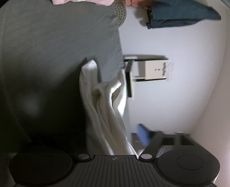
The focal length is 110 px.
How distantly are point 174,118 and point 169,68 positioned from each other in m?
1.198

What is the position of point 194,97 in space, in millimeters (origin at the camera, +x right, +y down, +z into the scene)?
(1530, -45, 1645)

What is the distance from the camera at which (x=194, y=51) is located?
1122mm

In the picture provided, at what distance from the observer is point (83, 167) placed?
5.3 centimetres

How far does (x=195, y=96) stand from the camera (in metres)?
1.627

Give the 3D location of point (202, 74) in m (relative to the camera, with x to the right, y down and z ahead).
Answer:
(1.470, -0.432, 1.303)

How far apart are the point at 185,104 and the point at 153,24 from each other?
160.5 cm

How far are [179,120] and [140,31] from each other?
2039 millimetres

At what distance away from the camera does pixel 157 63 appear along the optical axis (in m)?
1.355

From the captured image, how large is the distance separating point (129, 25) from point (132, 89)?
2.796ft

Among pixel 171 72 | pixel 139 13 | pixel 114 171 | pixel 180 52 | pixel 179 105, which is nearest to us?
pixel 114 171

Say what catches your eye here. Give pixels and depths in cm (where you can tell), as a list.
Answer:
- garment (103, 109): 11.7 cm
- bed (57, 43)

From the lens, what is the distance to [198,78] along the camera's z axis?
54.37 inches

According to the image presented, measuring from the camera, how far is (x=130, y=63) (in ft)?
4.072

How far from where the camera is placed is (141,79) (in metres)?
1.597

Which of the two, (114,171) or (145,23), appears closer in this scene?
(114,171)

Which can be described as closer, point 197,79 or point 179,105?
point 197,79

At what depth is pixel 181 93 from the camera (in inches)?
65.47
